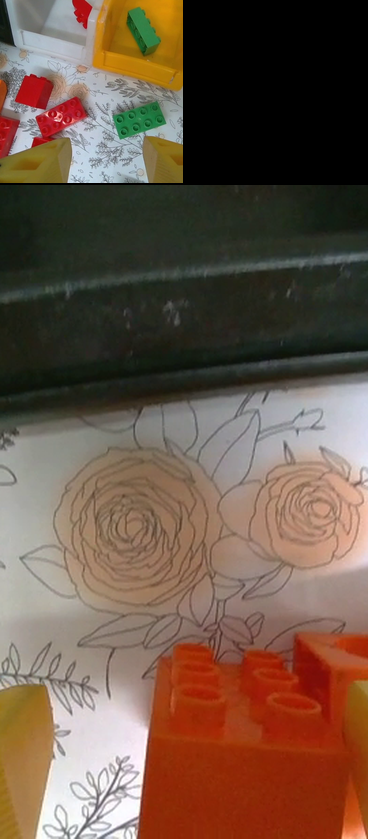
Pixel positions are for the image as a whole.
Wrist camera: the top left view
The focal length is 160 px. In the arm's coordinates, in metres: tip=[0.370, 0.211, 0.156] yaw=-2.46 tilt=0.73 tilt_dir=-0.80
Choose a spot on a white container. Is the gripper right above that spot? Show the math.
White container: pixel (49, 40)
Going straight down, the gripper lands at: (114, 136)
Error right in the image ≈ -0.081 m
Error up in the image ≈ 0.127 m
Image right, in the arm's axes = (cos(yaw), sin(yaw)) = (cos(-2.46), sin(-2.46)) = (-0.777, -0.630)
Image up, in the arm's axes = (-sin(yaw), cos(yaw)) = (0.630, -0.777)
Move = error right × image right + error up × image up = -0.081 × (-0.777, -0.630) + 0.127 × (0.630, -0.777) = (0.143, -0.048) m
Goal = tip + move = (0.370, 0.211) + (0.143, -0.048) = (0.513, 0.163) m
Length of the move = √(0.143² + (-0.048)²) = 0.151 m
Lined up (within 0.02 m)? 0.151 ≥ 0.02, so no
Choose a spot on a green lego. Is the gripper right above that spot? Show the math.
Green lego: pixel (139, 119)
Going straight down, the gripper lands at: (114, 136)
Error right in the image ≈ 0.034 m
Error up in the image ≈ 0.021 m
Image right, in the arm's axes = (cos(yaw), sin(yaw)) = (cos(-2.46), sin(-2.46)) = (-0.777, -0.630)
Image up, in the arm's axes = (-sin(yaw), cos(yaw)) = (0.630, -0.777)
Move = error right × image right + error up × image up = 0.034 × (-0.777, -0.630) + 0.021 × (0.630, -0.777) = (-0.013, -0.038) m
Goal = tip + move = (0.370, 0.211) + (-0.013, -0.038) = (0.357, 0.173) m
Length of the move = √((-0.013)² + (-0.038)²) = 0.040 m
Lined up (within 0.02 m)? 0.040 ≥ 0.02, so no
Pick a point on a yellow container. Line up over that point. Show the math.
Yellow container: pixel (108, 61)
Going straight down, the gripper lands at: (114, 136)
Error right in the image ≈ -0.003 m
Error up in the image ≈ 0.094 m
Image right, in the arm's axes = (cos(yaw), sin(yaw)) = (cos(-2.46), sin(-2.46)) = (-0.777, -0.630)
Image up, in the arm's axes = (-sin(yaw), cos(yaw)) = (0.630, -0.777)
Move = error right × image right + error up × image up = -0.003 × (-0.777, -0.630) + 0.094 × (0.630, -0.777) = (0.062, -0.071) m
Goal = tip + move = (0.370, 0.211) + (0.062, -0.071) = (0.432, 0.140) m
Length of the move = √(0.062² + (-0.071)²) = 0.094 m
Lined up before moving (within 0.02 m)? 0.094 ≥ 0.02, so no
